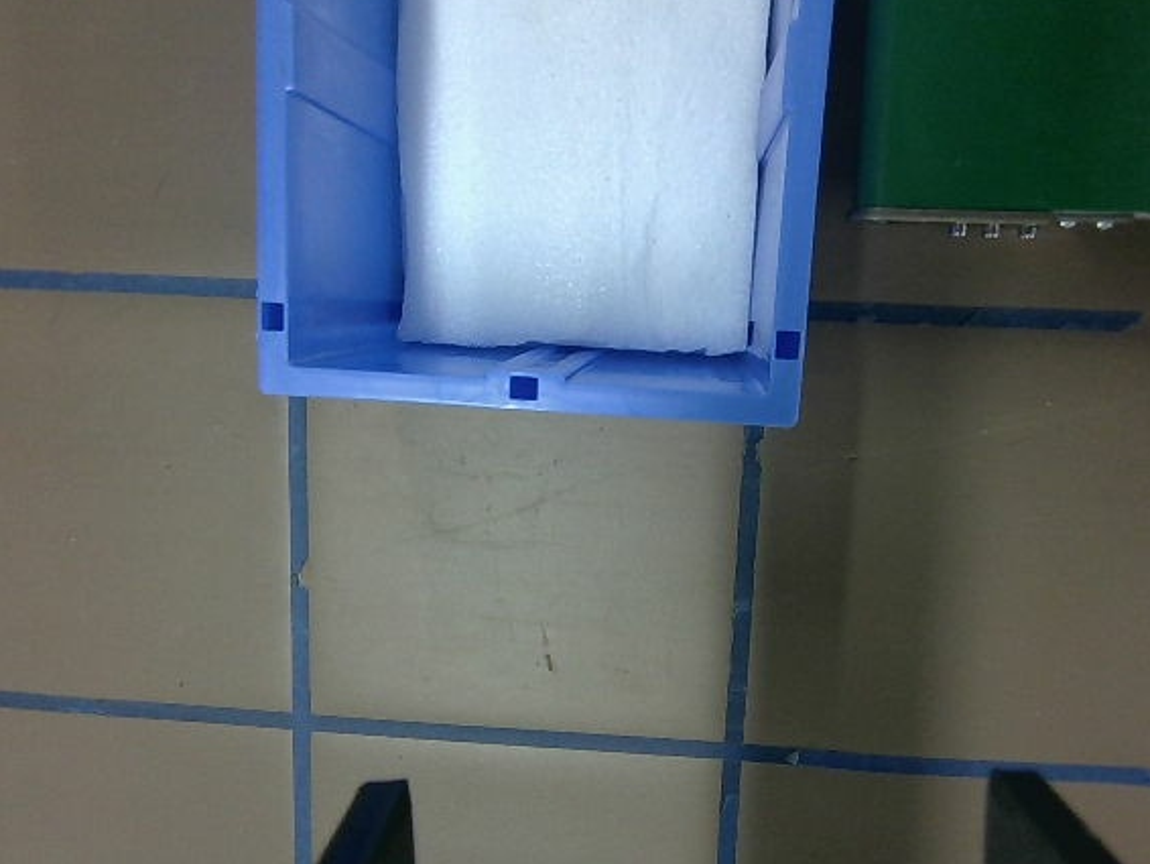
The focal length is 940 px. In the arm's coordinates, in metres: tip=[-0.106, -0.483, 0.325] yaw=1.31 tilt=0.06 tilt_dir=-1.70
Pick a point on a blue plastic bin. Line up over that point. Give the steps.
Blue plastic bin: pixel (326, 23)
Going straight down, the gripper lands at: (687, 495)
Offset right in the picture ≈ -0.135 m
Offset up in the picture ≈ 0.201 m
Picture right, in the arm's axes = (cos(yaw), sin(yaw)) = (cos(1.31), sin(1.31)) = (0.258, 0.966)
Picture up, in the arm's axes = (-sin(yaw), cos(yaw)) = (-0.966, 0.258)
Move = offset right · picture right + offset up · picture up = -0.135 · (0.258, 0.966) + 0.201 · (-0.966, 0.258) = (-0.229, -0.079) m
Goal = tip + move = (-0.106, -0.483) + (-0.229, -0.079) = (-0.335, -0.562) m
Length of the move = √((-0.229)² + (-0.079)²) = 0.242 m
Lined up before moving (within 0.02 m)? 0.242 ≥ 0.02, so no
